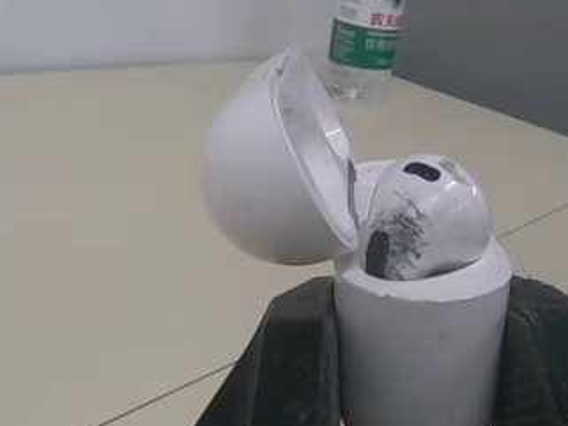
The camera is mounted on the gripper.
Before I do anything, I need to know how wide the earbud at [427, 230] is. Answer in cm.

1.3 cm

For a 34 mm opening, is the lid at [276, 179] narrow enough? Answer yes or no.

yes

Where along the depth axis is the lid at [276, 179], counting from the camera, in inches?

2.9 in

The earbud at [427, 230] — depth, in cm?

7.5 cm

